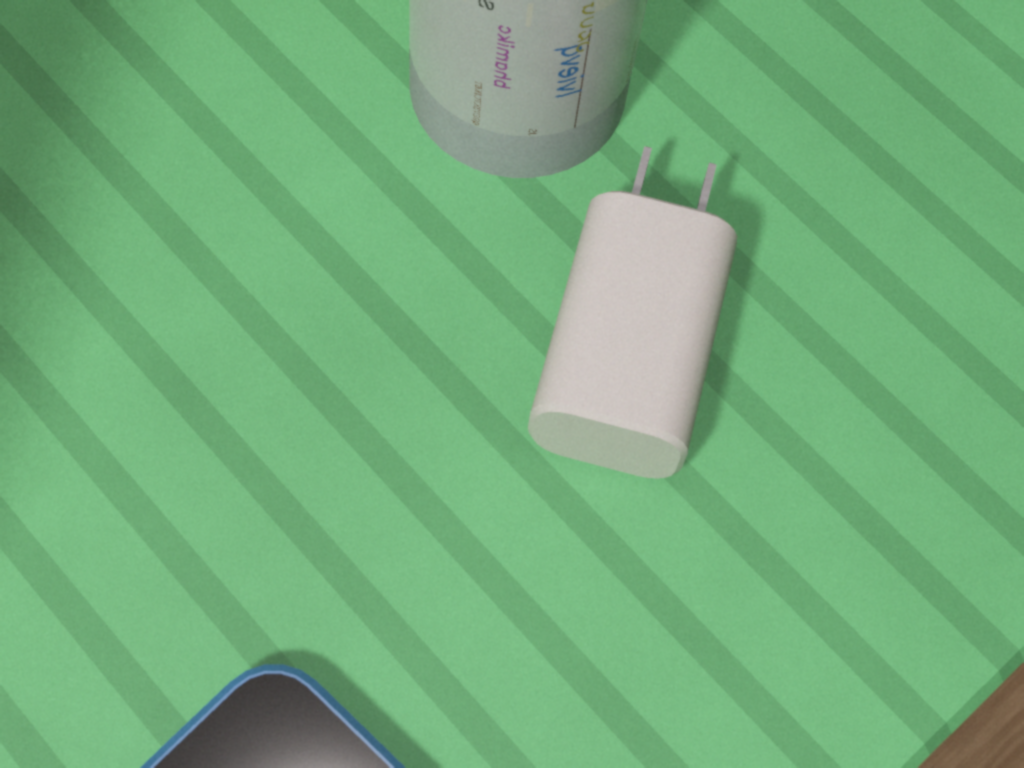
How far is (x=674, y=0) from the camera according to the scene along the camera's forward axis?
0.356m

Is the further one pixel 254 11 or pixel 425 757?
pixel 254 11

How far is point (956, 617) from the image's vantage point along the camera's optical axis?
0.990 ft

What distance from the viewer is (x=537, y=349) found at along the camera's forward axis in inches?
12.57

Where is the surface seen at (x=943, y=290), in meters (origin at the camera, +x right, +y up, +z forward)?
(0.084, 0.018, 0.330)

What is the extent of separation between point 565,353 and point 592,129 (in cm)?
5.4

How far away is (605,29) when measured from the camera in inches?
11.73

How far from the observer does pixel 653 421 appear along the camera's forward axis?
292 millimetres

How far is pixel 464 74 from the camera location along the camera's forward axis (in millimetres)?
309

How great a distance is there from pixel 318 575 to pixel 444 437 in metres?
0.035

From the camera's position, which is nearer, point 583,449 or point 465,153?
point 583,449

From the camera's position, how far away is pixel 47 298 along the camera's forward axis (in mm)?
318

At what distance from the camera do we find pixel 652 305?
30.1 cm

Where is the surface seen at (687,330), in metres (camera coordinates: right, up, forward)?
(0.031, 0.009, 0.300)

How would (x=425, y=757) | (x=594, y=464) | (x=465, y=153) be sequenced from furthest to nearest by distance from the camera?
1. (x=465, y=153)
2. (x=594, y=464)
3. (x=425, y=757)

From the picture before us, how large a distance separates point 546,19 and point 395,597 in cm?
10.3

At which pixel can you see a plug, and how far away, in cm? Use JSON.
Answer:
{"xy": [634, 332], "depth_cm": 29.9}

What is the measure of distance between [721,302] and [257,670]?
0.105m
